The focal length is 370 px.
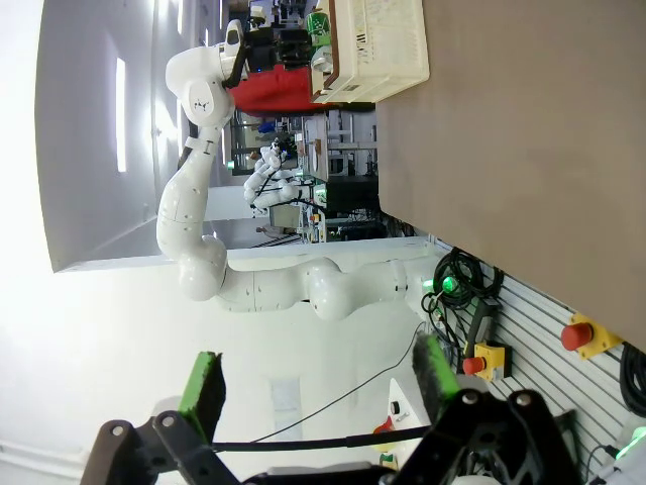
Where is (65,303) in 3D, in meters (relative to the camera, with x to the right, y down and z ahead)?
(-0.872, 0.181, 1.060)

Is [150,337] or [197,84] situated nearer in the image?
[197,84]

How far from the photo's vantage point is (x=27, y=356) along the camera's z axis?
1.06 meters

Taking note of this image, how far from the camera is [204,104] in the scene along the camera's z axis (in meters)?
0.68

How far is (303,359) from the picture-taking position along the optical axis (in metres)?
1.12

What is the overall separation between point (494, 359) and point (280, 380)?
0.70m

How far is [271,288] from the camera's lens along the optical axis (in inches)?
33.80

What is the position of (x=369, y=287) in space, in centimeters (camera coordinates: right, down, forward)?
(12.3, 8.1, 81.9)

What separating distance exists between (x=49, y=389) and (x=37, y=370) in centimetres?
8.8

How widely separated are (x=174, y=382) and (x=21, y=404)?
81.6cm

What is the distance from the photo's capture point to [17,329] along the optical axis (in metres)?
1.06

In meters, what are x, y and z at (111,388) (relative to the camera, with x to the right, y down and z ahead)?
(-0.718, 0.482, 1.091)

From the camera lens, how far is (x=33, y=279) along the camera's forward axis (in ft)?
3.45

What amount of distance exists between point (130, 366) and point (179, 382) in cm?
18.0

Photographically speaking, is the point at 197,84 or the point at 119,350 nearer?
the point at 197,84

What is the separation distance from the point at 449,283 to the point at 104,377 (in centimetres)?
114.4

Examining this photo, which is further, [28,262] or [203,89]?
[28,262]

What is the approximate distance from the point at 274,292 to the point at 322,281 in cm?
12.3

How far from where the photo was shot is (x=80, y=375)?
3.550ft

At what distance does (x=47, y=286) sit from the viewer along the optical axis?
105.6cm

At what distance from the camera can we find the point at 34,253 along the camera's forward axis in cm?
136.5
